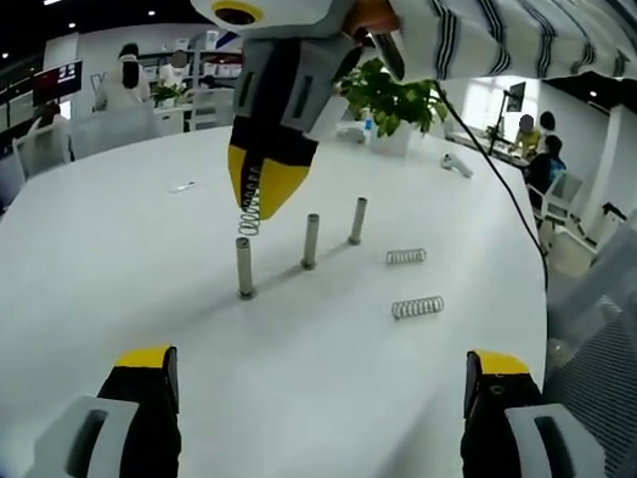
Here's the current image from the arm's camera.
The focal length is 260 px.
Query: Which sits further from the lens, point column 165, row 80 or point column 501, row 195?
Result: point column 165, row 80
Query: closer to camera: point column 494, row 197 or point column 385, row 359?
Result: point column 385, row 359
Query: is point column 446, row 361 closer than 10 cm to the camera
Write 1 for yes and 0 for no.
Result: 0
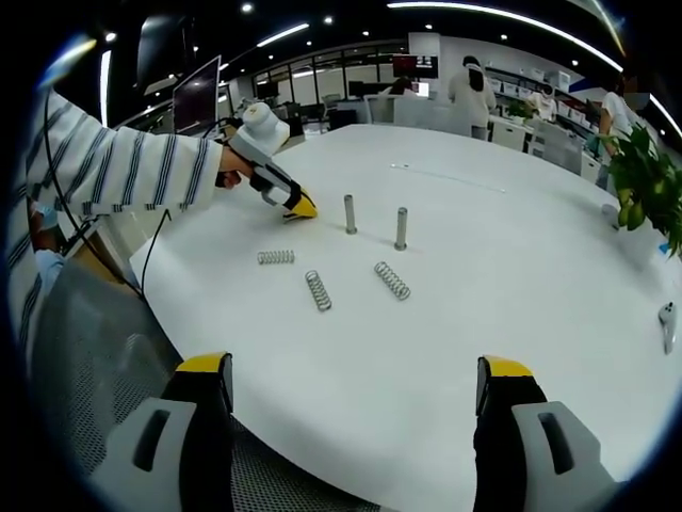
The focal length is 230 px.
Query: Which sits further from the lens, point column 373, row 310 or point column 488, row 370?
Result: point column 373, row 310
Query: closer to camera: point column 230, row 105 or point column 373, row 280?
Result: point column 373, row 280
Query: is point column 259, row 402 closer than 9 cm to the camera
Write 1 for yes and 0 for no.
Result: 0
